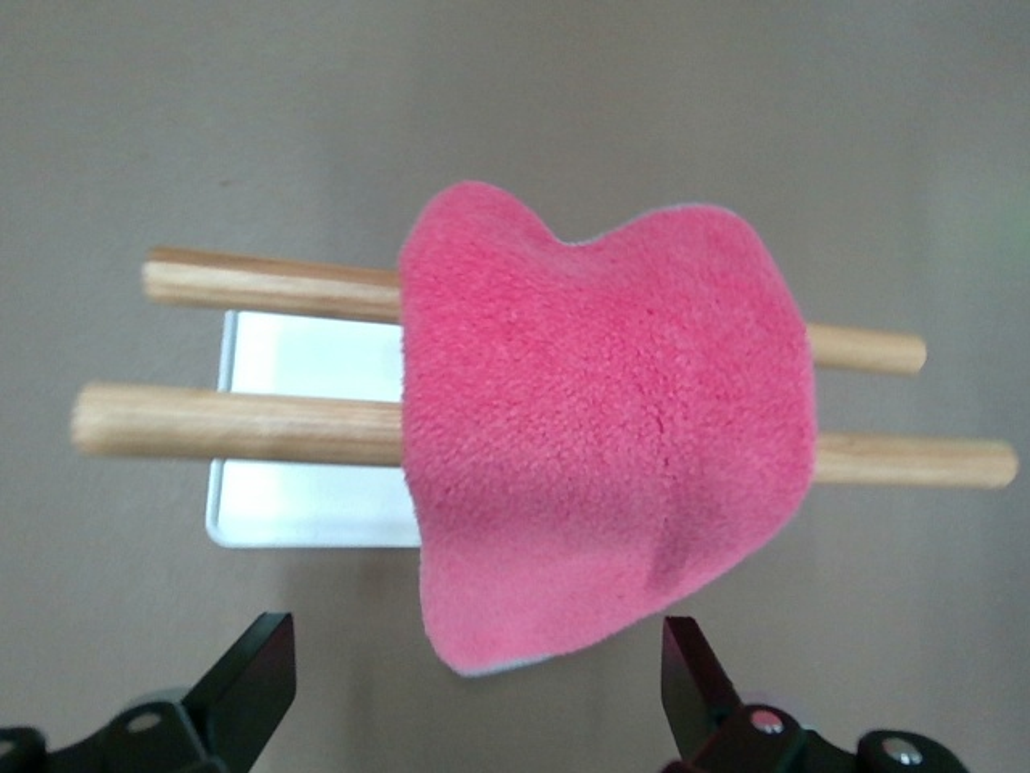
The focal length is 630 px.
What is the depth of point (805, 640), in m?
0.295
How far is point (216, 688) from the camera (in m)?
0.116
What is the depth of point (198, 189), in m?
0.256
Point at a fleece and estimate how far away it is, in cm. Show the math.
Location: (609, 414)
Edges: (402, 429), (814, 422)
Span in pixels = √((814 - 402)² + (429 - 422)²) = 412 px
Physical span ≈ 9.0 cm
Distance from the camera = focal length × physical span / span in pixels = 630 × 9.0 / 412 = 13.8 cm
